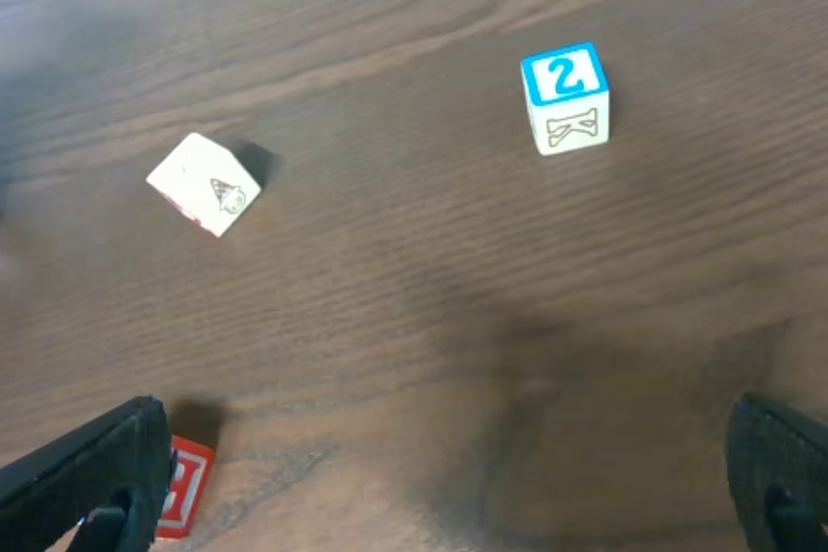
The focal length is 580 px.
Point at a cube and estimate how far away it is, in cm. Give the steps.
Location: (565, 82)
Edges: (556, 50), (579, 147)
Span in pixels = √((579 - 556)² + (147 - 50)²) = 100 px
Actual span ≈ 4.0 cm
Distance = focal length · actual span / span in pixels = 580 · 4.0 / 100 = 23.2 cm
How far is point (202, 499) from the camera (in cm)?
19.9
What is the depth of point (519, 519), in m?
0.173
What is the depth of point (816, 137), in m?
0.217
